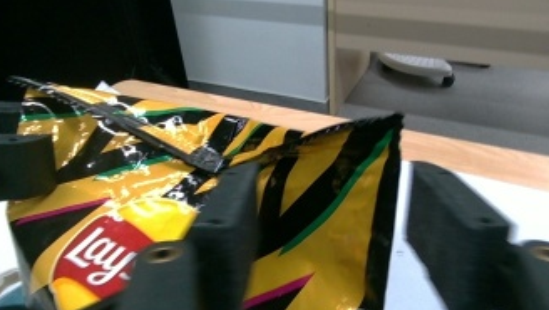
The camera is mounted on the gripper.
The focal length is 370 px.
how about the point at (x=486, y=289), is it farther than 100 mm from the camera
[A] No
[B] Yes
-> [A] No
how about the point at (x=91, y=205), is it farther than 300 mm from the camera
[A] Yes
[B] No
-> [B] No
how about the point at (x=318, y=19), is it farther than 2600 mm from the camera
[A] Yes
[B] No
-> [B] No
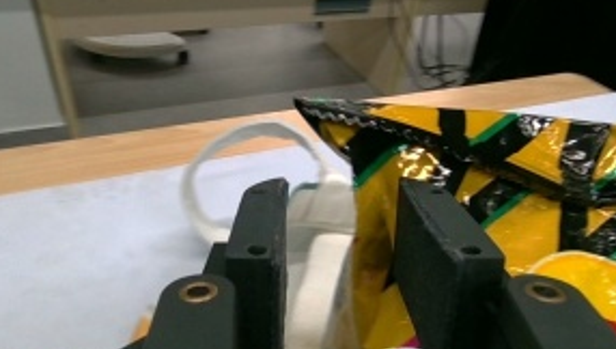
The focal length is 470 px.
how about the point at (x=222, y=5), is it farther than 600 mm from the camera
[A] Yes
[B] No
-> [A] Yes
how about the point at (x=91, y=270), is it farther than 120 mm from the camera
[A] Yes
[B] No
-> [A] Yes
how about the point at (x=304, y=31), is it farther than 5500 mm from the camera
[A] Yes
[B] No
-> [B] No
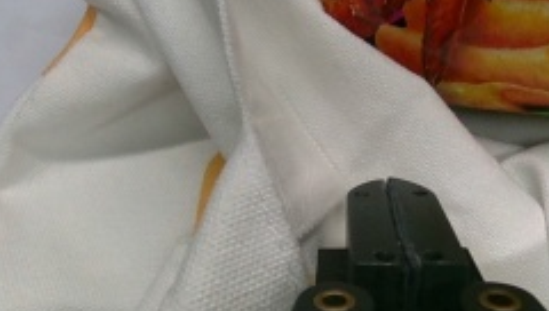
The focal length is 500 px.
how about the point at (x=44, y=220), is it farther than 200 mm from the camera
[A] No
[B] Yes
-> [A] No
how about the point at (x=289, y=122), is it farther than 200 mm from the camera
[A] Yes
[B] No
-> [B] No
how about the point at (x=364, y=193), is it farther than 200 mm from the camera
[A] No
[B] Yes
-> [A] No
